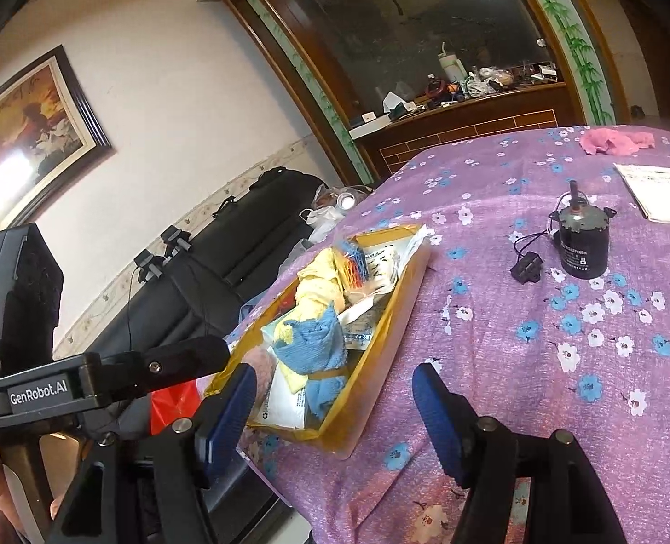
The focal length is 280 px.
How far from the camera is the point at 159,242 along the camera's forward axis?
122.0 cm

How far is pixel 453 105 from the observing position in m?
1.046

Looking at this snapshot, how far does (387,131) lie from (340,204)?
21.08 inches

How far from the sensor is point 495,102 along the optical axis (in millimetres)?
925

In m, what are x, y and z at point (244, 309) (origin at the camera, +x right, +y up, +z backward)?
(-0.395, -0.161, -1.186)

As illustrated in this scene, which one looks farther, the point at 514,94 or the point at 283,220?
the point at 283,220

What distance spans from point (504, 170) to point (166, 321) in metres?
1.262

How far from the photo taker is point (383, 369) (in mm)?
225

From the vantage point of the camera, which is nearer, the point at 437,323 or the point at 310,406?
the point at 310,406

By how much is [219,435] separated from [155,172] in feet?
5.188

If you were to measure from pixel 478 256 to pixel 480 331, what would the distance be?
0.400 feet

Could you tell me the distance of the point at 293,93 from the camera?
153.7cm

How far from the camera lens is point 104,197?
103.3 centimetres

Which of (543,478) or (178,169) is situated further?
(178,169)

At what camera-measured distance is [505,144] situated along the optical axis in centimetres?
56.1

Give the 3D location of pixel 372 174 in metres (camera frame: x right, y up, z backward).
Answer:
(0.233, 0.607, -1.667)

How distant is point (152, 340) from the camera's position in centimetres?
97.9

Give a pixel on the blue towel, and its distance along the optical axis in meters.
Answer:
(314, 346), 0.190 meters
